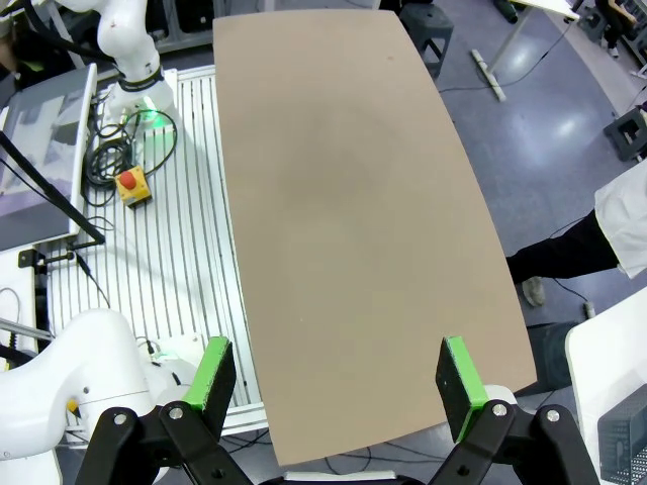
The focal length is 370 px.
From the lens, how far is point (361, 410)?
0.652 metres

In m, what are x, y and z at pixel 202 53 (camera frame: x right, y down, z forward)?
(-0.766, -1.234, 1.971)

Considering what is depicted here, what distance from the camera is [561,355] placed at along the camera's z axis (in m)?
1.217

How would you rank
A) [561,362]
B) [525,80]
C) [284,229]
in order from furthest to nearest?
[525,80]
[561,362]
[284,229]

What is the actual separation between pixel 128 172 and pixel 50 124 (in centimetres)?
40.7

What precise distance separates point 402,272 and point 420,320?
0.352ft

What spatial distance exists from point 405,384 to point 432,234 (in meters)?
0.328

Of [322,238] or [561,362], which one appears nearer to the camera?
[322,238]

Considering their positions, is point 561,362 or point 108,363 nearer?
point 108,363

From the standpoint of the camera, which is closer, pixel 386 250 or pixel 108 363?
pixel 108 363

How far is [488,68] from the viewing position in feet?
7.192

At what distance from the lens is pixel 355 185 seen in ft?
2.635

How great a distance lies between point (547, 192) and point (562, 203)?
137mm

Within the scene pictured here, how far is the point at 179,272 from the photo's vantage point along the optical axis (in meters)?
0.832

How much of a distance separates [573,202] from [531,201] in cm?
40.3

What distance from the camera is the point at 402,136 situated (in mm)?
865

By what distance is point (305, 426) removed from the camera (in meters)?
0.630

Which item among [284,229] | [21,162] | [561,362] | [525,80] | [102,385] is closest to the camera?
[102,385]

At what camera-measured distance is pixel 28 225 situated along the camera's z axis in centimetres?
74.4

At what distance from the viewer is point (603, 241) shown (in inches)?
37.98

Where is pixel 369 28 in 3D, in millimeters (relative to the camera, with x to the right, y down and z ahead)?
(138, -692, 994)

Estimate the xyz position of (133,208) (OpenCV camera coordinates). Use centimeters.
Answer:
(-50.1, -10.9, 86.6)

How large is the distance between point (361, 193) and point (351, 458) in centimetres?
119.2
